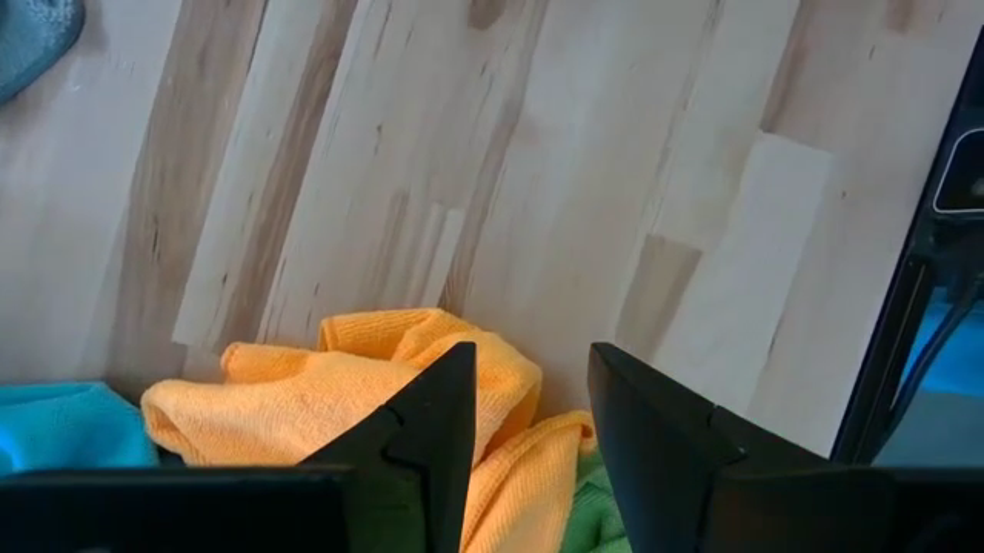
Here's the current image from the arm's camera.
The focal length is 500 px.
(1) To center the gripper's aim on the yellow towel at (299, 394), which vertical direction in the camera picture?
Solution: down
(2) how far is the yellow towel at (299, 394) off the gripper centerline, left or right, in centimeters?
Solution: left: 9.4
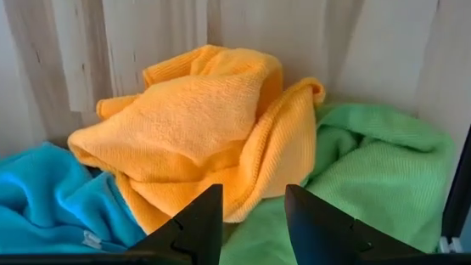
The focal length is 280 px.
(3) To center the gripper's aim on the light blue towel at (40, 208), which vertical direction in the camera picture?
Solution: down
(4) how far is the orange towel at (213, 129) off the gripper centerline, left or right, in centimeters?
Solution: left: 2.5
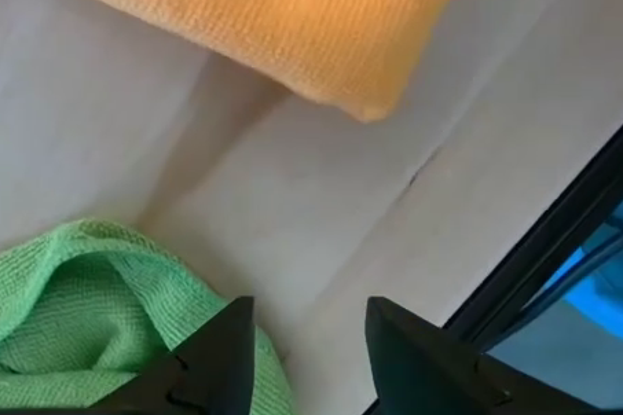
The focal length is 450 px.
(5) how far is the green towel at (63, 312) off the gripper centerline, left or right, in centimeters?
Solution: left: 8.3
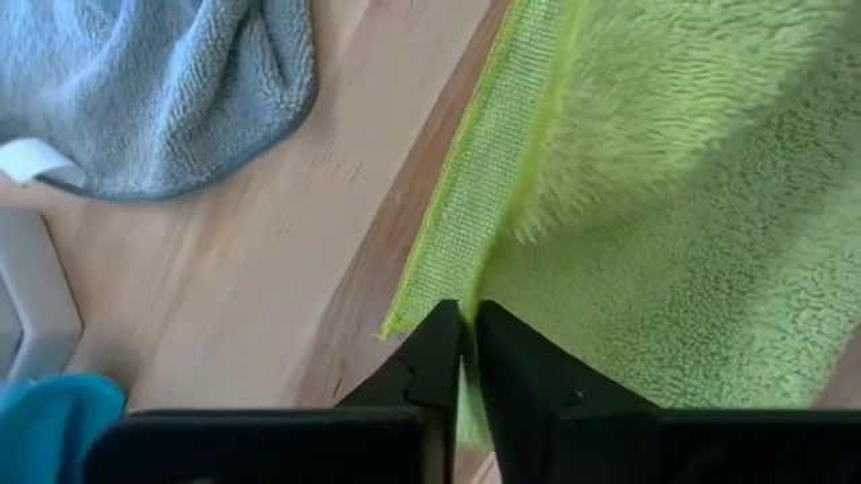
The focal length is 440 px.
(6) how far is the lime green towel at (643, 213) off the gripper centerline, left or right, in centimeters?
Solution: right: 5.9
